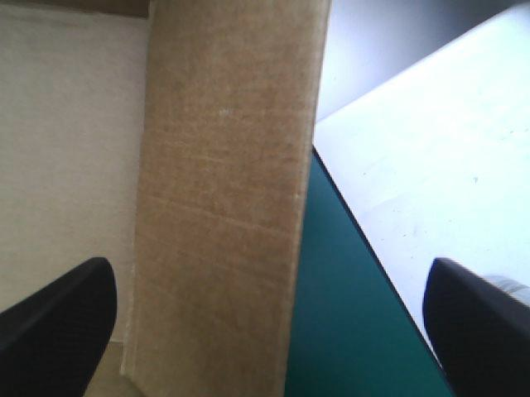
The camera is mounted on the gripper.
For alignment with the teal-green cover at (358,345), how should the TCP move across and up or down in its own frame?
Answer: You'd move 5.5 centimetres to the right and 10.8 centimetres down.
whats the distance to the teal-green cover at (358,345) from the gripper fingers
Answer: I estimate 15.3 centimetres.
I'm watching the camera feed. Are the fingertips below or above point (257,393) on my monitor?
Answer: The fingertips appear above point (257,393) in the picture.
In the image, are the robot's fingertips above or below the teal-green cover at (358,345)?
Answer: In the image, the robot's fingertips are above the teal-green cover at (358,345).
